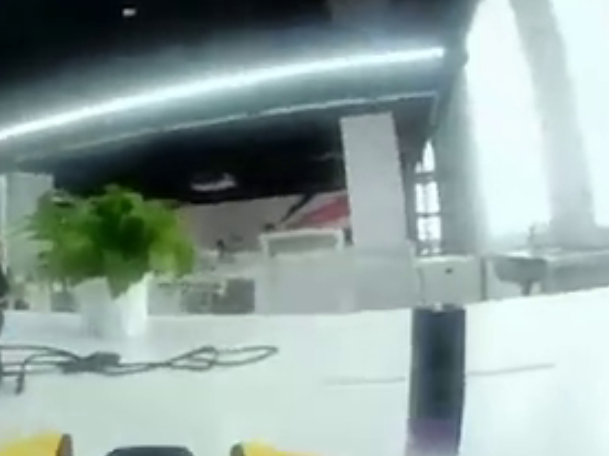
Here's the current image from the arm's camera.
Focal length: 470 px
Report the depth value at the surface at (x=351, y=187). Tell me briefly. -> I'd estimate 5.19 m.
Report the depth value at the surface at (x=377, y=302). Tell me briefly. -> I'd estimate 1.41 m.
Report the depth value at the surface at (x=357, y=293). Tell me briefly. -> I'd estimate 1.43 m.
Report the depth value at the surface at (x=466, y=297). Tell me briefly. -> I'd estimate 2.66 m.
